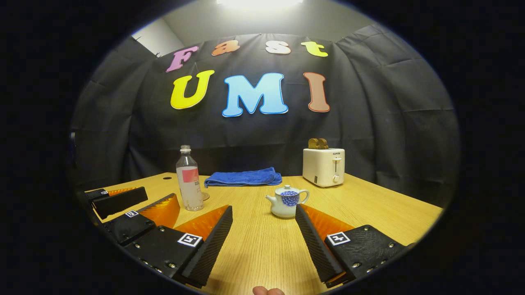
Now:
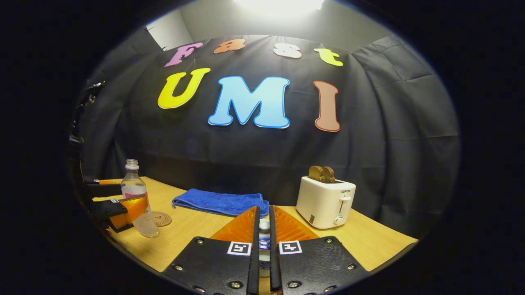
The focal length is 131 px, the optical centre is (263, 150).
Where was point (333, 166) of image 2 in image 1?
[327, 139]
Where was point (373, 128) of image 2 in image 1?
[358, 107]
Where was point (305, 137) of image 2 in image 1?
[302, 118]
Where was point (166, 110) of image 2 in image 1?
[182, 110]
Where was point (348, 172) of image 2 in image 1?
[342, 144]
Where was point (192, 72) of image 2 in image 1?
[197, 75]
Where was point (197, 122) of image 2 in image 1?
[212, 116]
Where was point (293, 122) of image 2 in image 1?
[291, 107]
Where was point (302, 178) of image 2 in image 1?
[304, 150]
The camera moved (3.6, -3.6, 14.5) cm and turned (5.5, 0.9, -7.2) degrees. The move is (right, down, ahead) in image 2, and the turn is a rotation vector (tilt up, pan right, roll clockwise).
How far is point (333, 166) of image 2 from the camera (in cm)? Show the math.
Match in image 1: (327, 139)
Lens distortion: too large to triangulate
Depth by eye ≈ 54.3 cm
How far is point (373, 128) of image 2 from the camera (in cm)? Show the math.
Match in image 1: (358, 107)
Lens distortion: too large to triangulate
Depth by eye ≈ 49.7 cm
